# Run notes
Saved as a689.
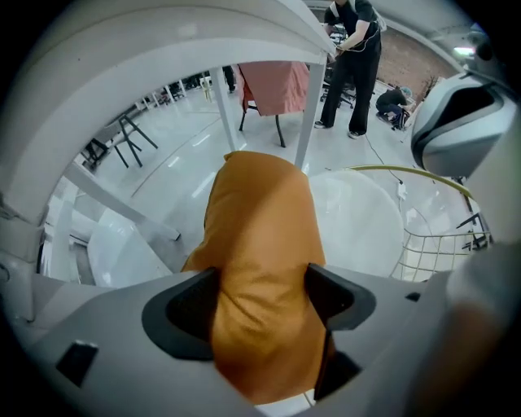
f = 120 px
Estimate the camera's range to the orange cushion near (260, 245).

Its depth is about 91 mm.

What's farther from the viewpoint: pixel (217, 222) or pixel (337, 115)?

The more distant is pixel (337, 115).

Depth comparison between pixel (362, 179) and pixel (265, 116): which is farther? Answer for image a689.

The more distant is pixel (265, 116).

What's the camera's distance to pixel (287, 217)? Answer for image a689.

The depth is 121 mm.

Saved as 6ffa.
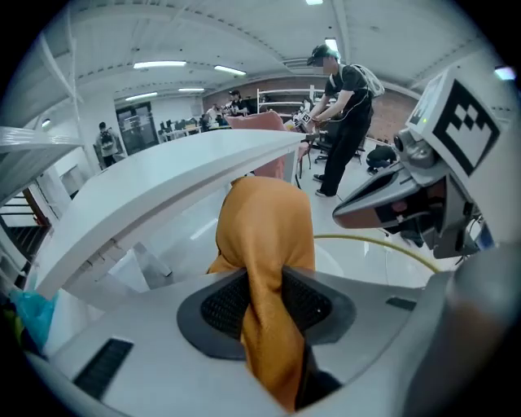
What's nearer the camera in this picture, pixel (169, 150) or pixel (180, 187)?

Pixel (180, 187) sits closer.

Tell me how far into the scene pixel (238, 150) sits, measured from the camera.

209 mm or so.

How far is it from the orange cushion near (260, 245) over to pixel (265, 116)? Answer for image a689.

Looks like 1699 mm.

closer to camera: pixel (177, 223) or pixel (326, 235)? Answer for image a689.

It's pixel (326, 235).

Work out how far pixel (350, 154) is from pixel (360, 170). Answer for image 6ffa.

Somewhere around 1846 mm.

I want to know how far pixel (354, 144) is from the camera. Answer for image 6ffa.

About 1016 mm from the camera.

